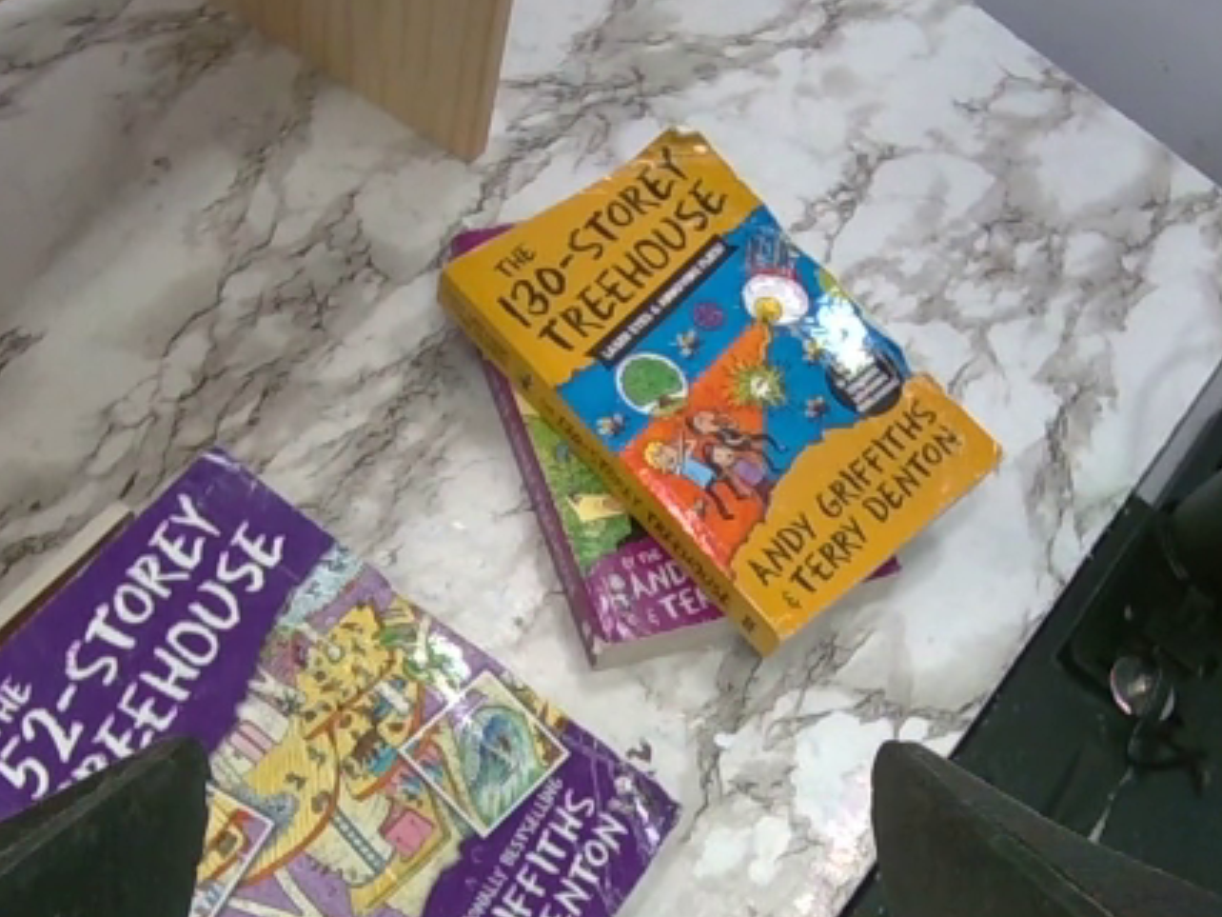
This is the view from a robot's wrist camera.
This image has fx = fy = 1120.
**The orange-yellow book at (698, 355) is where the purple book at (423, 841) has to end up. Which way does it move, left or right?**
Right

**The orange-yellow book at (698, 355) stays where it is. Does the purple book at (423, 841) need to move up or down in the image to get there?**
Up

